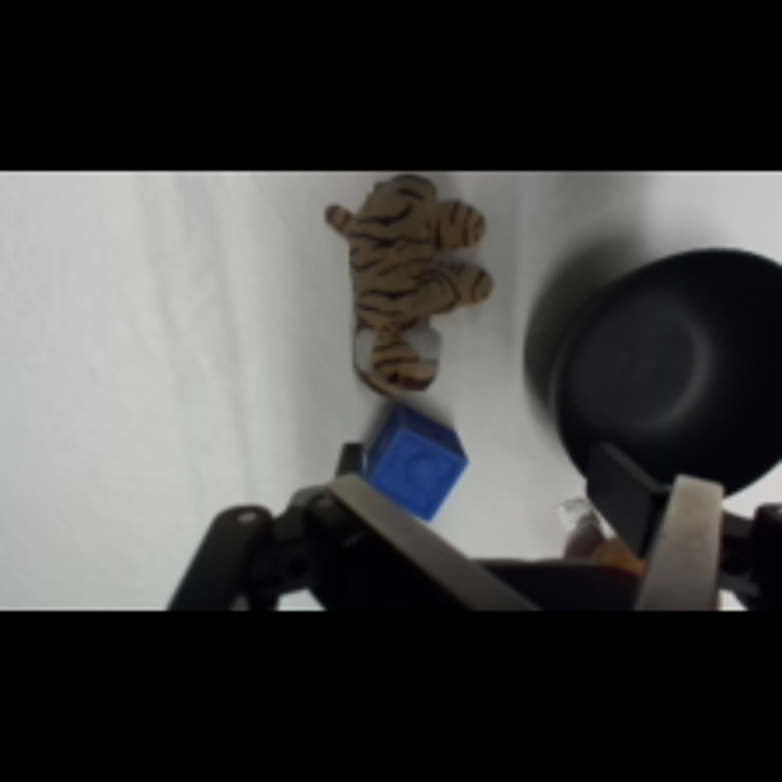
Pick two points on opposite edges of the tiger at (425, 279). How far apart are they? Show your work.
Physical span ≈ 9.0 cm
Edges: (354, 293), (484, 269)
Span in the image = sqrt((484 - 354)^2 + (293 - 269)^2) = 132 px
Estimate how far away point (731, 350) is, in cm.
31.0
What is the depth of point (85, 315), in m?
0.307
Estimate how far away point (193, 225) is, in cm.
29.2
